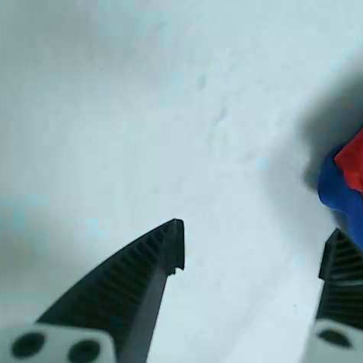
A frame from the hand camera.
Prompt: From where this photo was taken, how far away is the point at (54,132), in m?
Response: 0.255 m

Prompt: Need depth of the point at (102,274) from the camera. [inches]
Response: 4.0 in

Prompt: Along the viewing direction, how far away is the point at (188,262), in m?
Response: 0.268 m

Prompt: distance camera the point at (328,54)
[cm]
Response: 27.0 cm

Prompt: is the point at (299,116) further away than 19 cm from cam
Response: yes

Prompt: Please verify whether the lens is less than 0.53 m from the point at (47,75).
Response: yes

